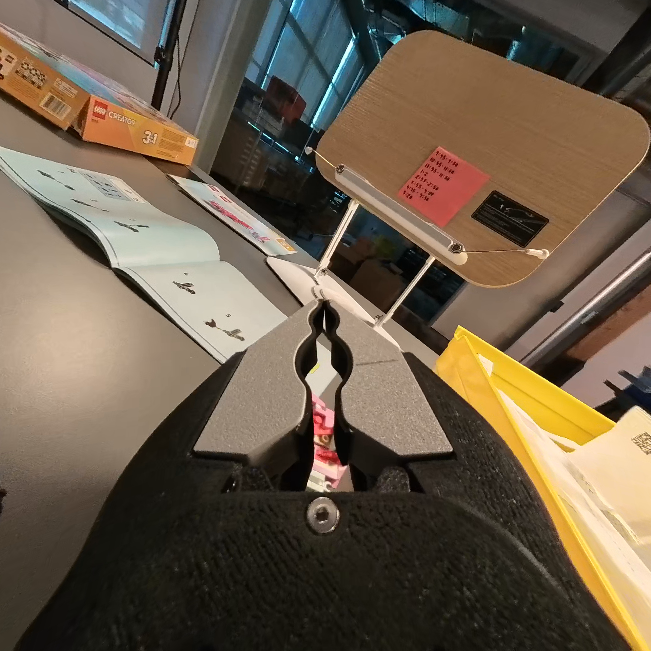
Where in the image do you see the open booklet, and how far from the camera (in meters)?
[148,243], 0.255 meters

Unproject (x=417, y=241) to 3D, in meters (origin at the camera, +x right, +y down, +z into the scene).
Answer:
(0.116, -0.106, 0.343)

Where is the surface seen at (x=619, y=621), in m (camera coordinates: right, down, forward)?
(0.083, 0.084, 0.078)

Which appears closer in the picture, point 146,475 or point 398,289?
point 146,475

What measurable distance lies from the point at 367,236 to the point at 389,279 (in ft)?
6.369

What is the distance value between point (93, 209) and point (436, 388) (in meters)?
0.332

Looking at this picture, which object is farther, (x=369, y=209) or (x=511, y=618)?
(x=369, y=209)

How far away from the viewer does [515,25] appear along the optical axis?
2475 millimetres

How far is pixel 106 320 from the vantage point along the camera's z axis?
0.182m

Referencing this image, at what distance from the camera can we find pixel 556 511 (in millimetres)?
108

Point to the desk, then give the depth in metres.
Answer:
(70, 352), 0.152 metres

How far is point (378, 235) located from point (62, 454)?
465.9 cm

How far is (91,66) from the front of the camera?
2.287m

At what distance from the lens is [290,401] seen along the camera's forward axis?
78 mm

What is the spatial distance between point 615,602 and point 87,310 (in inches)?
10.87

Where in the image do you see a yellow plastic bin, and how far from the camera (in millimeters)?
(536, 401), 316 millimeters

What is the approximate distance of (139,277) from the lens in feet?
0.735

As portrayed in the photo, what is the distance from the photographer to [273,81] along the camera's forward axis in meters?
3.383

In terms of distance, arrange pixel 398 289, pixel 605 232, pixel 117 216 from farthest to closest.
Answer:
pixel 605 232 → pixel 398 289 → pixel 117 216

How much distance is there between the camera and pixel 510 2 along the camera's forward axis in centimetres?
191.7
